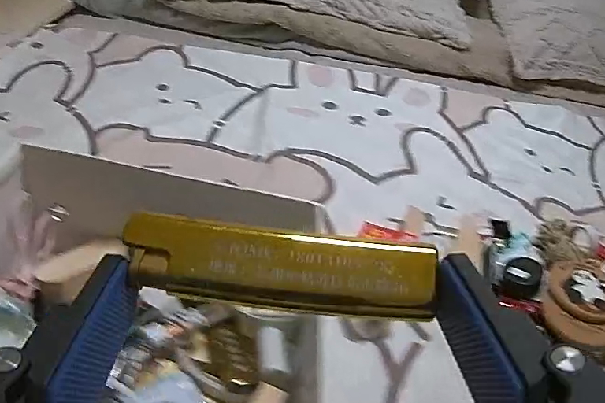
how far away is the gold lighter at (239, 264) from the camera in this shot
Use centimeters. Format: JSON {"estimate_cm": 11.1}
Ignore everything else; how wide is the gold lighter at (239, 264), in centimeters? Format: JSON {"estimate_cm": 1.9}
